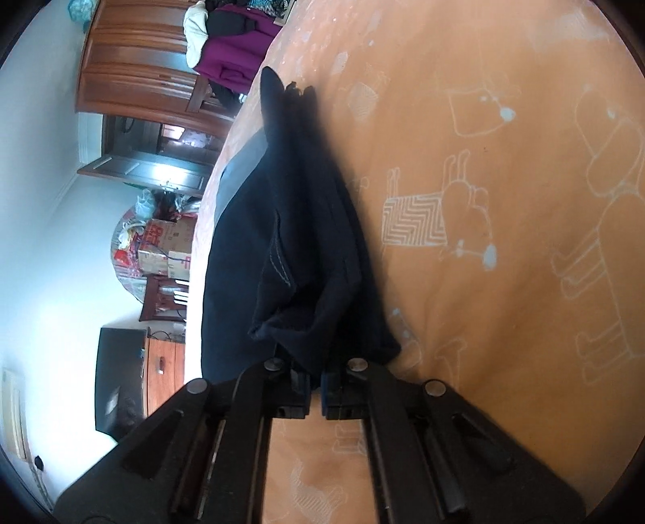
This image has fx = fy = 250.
- Distance between the point at (216,111) and the point at (353,310) please
A) 353.9 cm
B) 91.2 cm
C) 143.3 cm
D) 225.2 cm
- D
- Distance between the point at (291,215) and the point at (305,247) please
A) 6.4 cm
B) 11.7 cm
C) 3.5 cm
D) 1.9 cm
- D
- Distance between the point at (349,288) and the point at (143,335) please
A) 118.0 cm
B) 196.8 cm
C) 328.2 cm
- B
- Can you see whether the point at (305,247) or the point at (143,335) is farther from the camera?
A) the point at (305,247)
B) the point at (143,335)
- B
- From where this photo was taken, how far away is the point at (140,319)?
A) 112.3 cm
B) 162.7 cm
- B
- Distance from camera: which is greater, the point at (353,310) or the point at (291,215)?
A) the point at (353,310)
B) the point at (291,215)
- B
